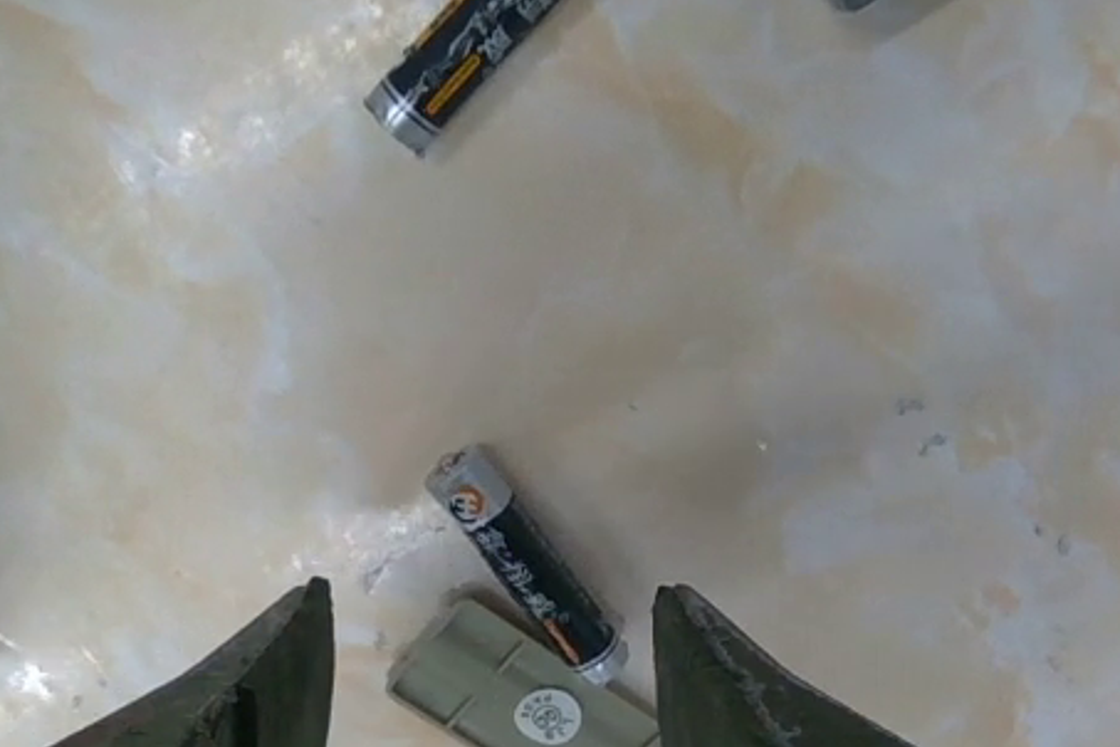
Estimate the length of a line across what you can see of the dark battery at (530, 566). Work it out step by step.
Physical size ≈ 4.5 cm
Opposite edges: (446, 457), (615, 676)
Size in the image = √((615 − 446)² + (676 − 457)²) = 277 px
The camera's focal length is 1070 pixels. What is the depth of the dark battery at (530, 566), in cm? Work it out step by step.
Distance = focal length × physical size ÷ size in the image = 1070 × 4.5 ÷ 277 = 17.4 cm
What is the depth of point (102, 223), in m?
0.149
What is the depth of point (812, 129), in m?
0.141
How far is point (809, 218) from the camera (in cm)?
14.6
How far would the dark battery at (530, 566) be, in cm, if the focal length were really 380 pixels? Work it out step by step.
Distance = focal length × physical size ÷ size in the image = 380 × 4.5 ÷ 277 = 6.2 cm
